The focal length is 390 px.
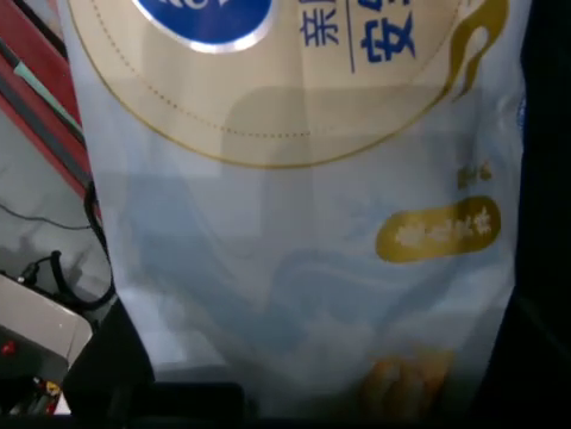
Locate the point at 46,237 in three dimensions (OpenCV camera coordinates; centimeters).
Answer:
(-67.4, 6.6, 107.4)

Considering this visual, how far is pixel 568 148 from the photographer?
0.354m

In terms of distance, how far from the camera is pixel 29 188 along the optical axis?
1083 mm

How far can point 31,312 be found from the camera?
2.720 feet

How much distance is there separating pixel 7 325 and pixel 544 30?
1.010 meters

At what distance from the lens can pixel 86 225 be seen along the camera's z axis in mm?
1096

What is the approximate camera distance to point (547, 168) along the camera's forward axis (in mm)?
369

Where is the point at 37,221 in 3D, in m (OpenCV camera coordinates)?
(-0.703, 0.019, 1.077)

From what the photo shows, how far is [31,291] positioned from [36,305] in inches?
1.39

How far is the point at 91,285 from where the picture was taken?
1.069 metres

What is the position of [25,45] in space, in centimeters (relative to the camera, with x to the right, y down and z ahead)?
(-20.0, -13.0, 29.2)

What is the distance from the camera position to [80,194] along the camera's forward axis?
1.071 meters

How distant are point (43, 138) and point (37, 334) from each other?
1.744 ft

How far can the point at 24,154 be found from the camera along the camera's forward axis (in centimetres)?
109.4

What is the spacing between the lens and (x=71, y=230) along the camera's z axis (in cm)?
108.7
